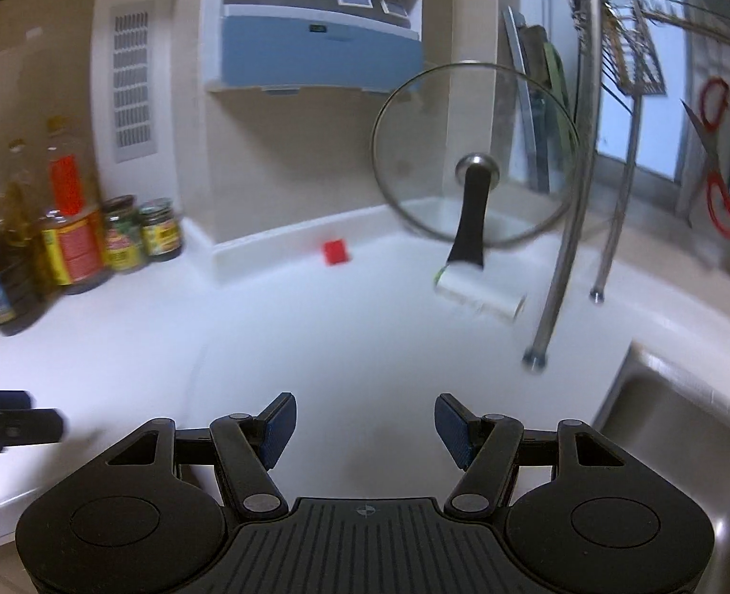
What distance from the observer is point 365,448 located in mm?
251

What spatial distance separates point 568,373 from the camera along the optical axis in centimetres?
32.4

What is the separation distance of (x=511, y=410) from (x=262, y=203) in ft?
1.31

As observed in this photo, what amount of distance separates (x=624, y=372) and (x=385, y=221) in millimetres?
449

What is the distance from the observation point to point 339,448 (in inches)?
9.84

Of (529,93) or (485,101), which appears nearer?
(529,93)

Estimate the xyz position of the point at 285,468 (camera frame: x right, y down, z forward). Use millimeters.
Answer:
(-58, 123, 231)

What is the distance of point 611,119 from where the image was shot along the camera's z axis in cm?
51.1

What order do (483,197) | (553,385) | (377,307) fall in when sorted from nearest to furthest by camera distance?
(553,385), (377,307), (483,197)

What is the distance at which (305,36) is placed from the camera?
32.4 cm

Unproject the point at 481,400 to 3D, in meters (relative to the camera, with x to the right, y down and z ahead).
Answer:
(0.104, 0.091, 0.294)

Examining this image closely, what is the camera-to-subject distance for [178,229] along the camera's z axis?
552mm

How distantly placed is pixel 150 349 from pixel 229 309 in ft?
0.37

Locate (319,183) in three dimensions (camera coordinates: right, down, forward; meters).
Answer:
(-0.068, -0.171, 0.511)

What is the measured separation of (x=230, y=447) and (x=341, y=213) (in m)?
0.52

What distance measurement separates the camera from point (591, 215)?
1.606 ft

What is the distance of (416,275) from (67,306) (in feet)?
1.80

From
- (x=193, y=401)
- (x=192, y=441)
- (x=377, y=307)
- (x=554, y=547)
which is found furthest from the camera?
(x=377, y=307)

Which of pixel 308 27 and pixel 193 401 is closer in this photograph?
pixel 193 401

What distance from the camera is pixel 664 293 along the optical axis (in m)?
0.40

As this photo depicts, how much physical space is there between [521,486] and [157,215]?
23.94 inches

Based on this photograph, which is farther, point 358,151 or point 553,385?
point 358,151

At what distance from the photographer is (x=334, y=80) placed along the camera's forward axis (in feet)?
1.22
